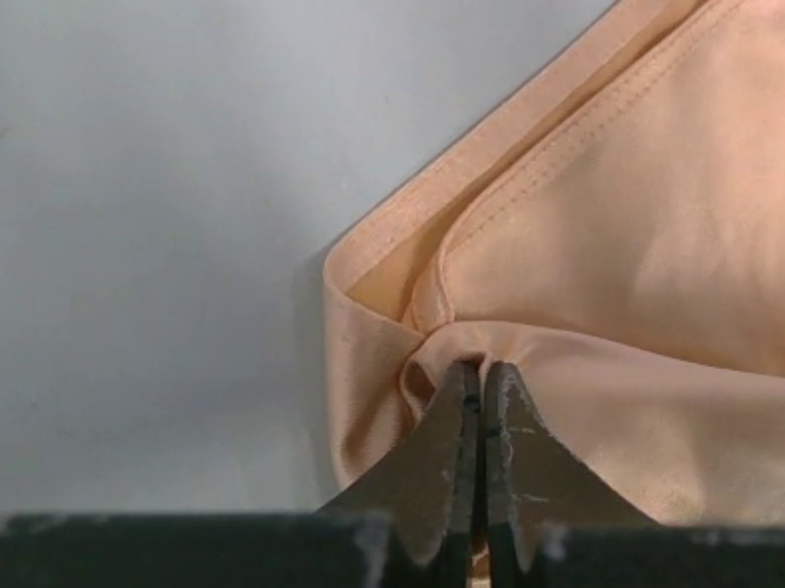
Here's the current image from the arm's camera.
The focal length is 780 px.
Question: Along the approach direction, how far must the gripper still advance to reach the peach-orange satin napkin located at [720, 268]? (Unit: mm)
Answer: ~51 millimetres

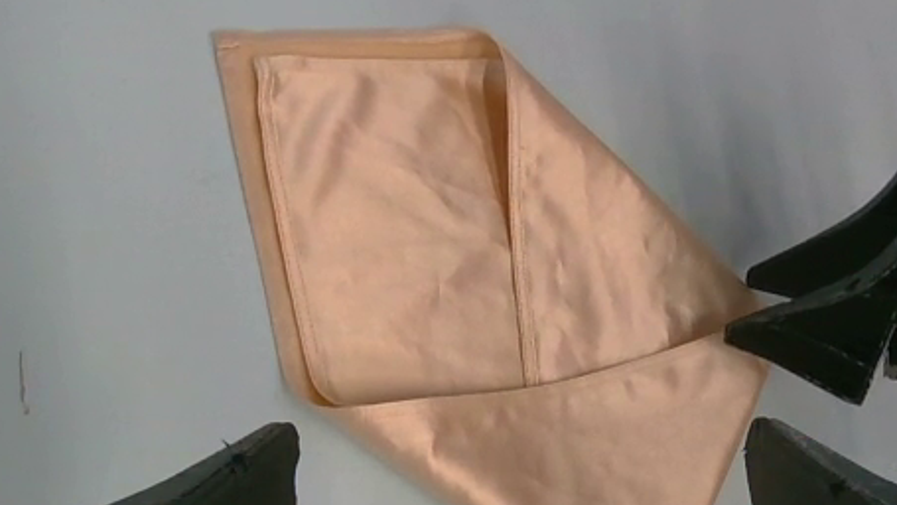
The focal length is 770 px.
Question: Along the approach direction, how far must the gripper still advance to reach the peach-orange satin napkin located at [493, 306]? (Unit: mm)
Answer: ~200 millimetres

